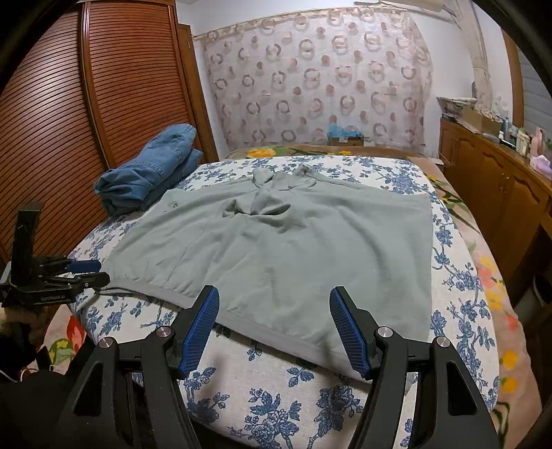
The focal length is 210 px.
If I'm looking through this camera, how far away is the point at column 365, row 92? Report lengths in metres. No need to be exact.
around 1.6 metres
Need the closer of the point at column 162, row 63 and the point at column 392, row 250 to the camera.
the point at column 392, row 250
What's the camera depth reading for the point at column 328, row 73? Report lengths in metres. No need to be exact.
around 1.5 metres
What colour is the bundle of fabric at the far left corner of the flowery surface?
Blue
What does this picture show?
A grey-green garment lies on a blue-and-white floral sheet in a room with a patterned curtain and wooden cabinets, with black and blue gripper fingers in the foreground.
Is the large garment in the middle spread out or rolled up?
Spread out
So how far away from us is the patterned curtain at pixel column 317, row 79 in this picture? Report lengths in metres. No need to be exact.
around 1.6 metres
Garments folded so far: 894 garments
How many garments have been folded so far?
894 garments
